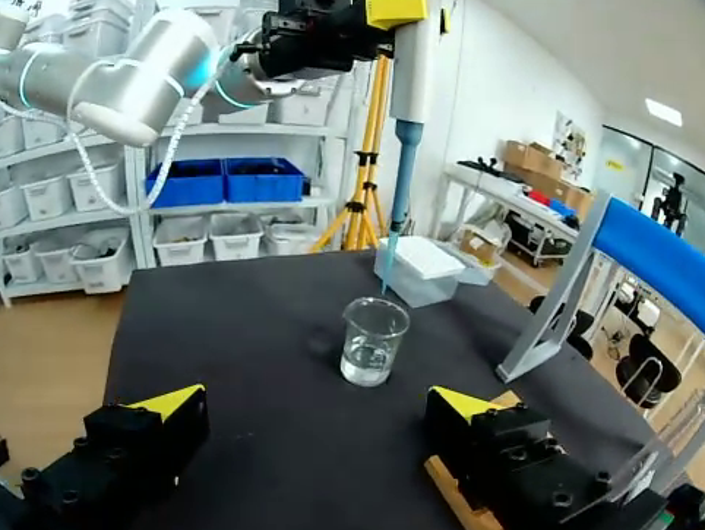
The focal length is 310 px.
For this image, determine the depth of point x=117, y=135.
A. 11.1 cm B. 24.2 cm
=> B
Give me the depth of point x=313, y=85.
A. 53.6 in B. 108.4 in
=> A
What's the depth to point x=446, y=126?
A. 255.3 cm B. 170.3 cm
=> A
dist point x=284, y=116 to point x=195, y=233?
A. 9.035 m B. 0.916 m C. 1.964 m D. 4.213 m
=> B
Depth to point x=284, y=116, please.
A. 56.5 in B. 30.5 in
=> A
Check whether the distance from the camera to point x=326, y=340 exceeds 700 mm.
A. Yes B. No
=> B
